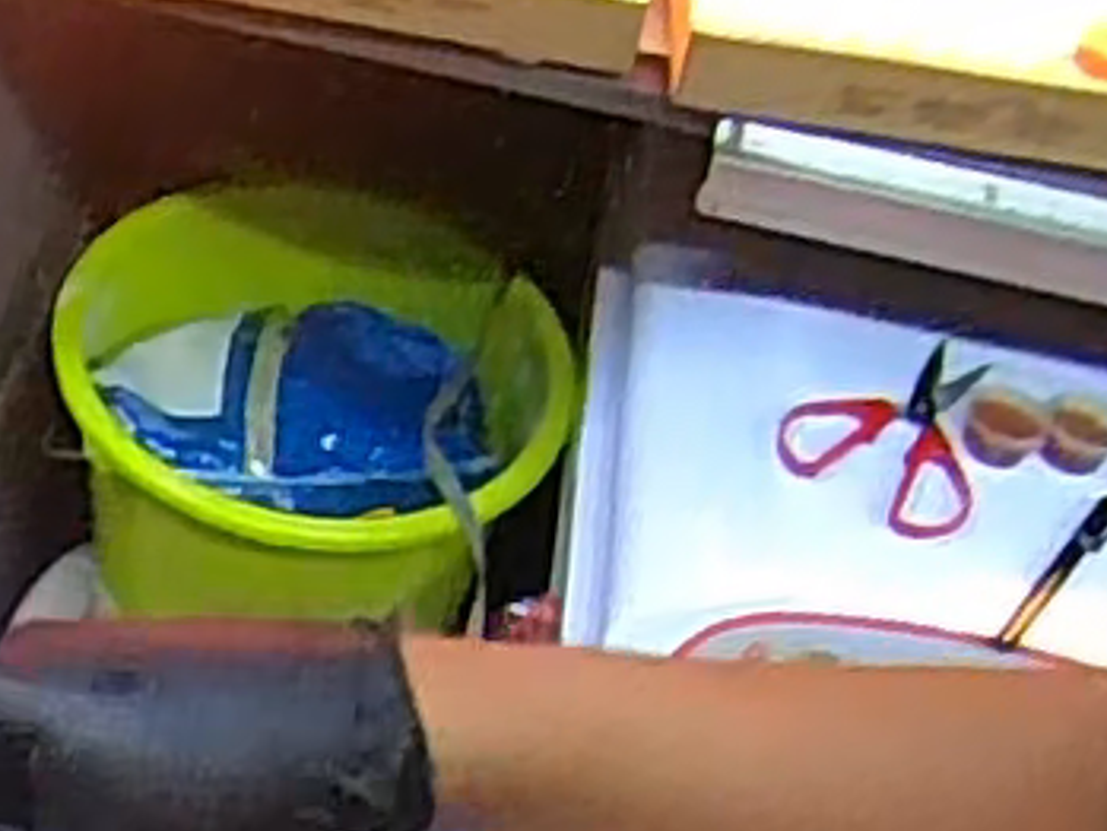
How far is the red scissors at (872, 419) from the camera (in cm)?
101.3
